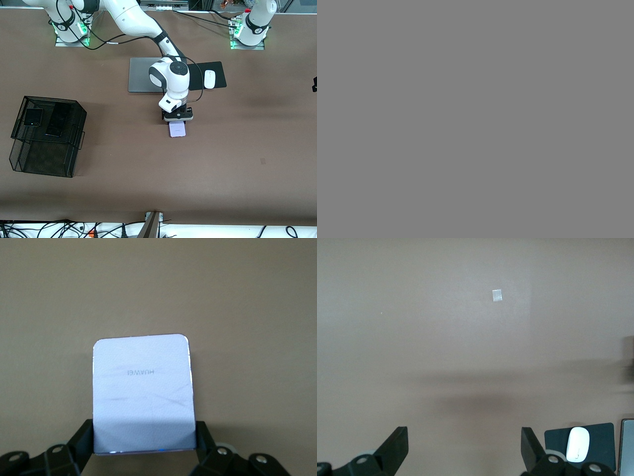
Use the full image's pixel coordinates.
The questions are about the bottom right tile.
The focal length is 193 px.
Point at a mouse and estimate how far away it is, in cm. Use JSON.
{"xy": [577, 444], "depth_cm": 55.5}
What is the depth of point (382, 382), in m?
0.566
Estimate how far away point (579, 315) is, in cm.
52.3
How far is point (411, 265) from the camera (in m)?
0.515
